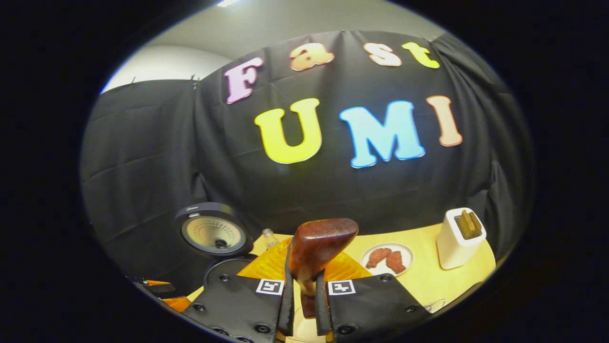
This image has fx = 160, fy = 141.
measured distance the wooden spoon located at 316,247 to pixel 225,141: 0.891 m
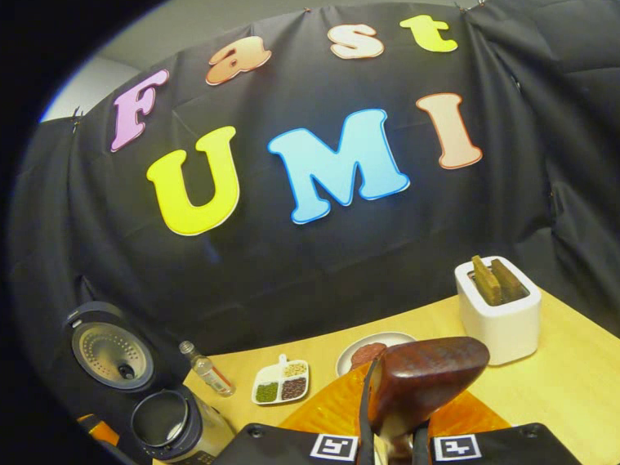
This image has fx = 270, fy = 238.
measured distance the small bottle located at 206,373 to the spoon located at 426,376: 0.656 m
